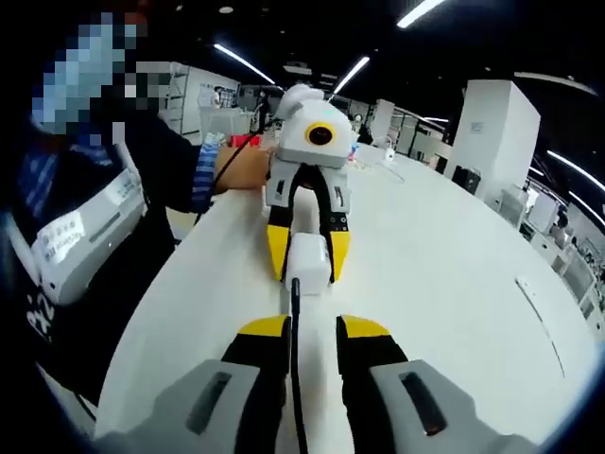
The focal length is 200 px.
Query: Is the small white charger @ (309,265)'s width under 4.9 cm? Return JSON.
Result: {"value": true}
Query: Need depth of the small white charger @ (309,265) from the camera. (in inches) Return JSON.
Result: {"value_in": 6.3}
